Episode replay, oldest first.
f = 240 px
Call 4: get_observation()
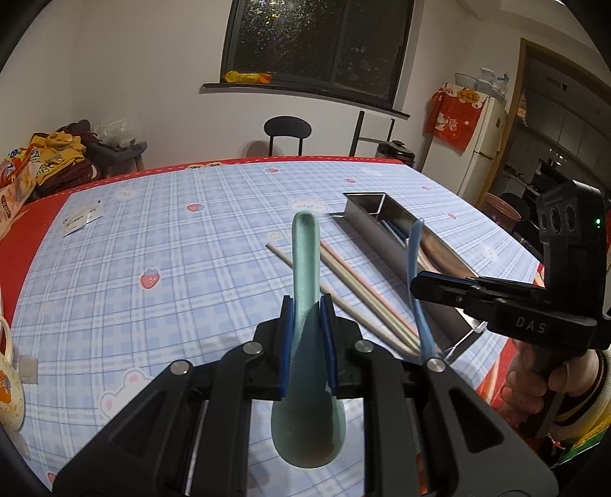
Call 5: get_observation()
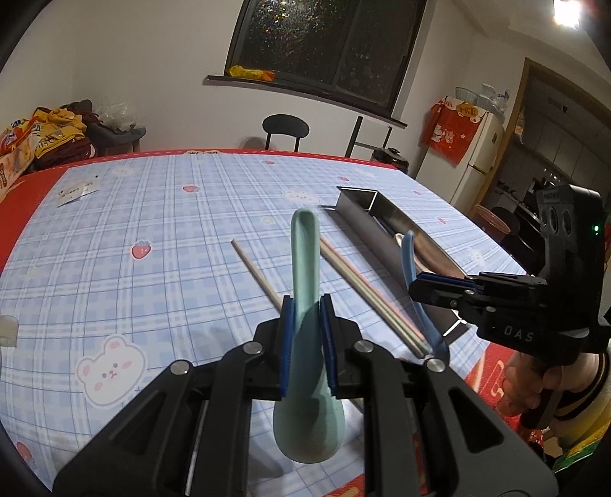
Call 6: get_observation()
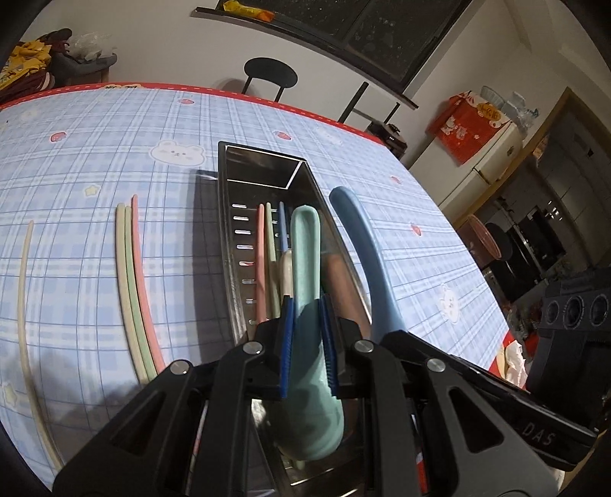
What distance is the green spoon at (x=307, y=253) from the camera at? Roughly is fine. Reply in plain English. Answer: It's 0.13 m away.
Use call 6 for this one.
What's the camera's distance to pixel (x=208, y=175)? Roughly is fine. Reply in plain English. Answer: 0.22 m, roughly.
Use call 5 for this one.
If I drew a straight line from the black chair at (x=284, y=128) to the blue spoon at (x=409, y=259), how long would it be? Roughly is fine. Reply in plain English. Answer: Roughly 1.14 m in a straight line.
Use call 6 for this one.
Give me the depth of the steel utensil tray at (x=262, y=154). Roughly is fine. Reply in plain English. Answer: About 0.22 m from the camera.
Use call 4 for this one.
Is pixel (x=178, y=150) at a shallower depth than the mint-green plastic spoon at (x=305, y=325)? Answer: no
